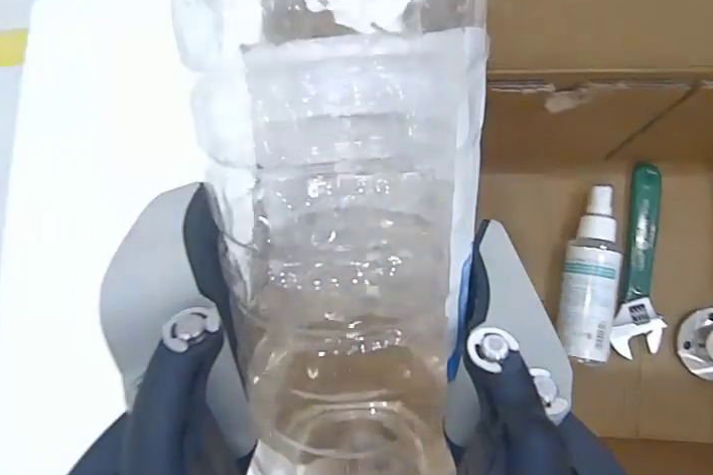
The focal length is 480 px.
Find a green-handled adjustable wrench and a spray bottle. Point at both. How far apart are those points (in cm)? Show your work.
Green-handled adjustable wrench: pixel (636, 317), depth ≈ 36.9 cm
Spray bottle: pixel (592, 266), depth ≈ 35.5 cm
Offset in the image plane ≈ 5.9 cm
Depth offset = 36.9 - 35.5 = 1.4 cm
Distance = sqrt(offset in the image plane^2 + depth offset^2) = sqrt(5.9^2 + 1.4^2) = 6.1 cm
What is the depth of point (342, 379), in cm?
9.9
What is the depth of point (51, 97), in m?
0.488
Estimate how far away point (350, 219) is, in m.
0.090
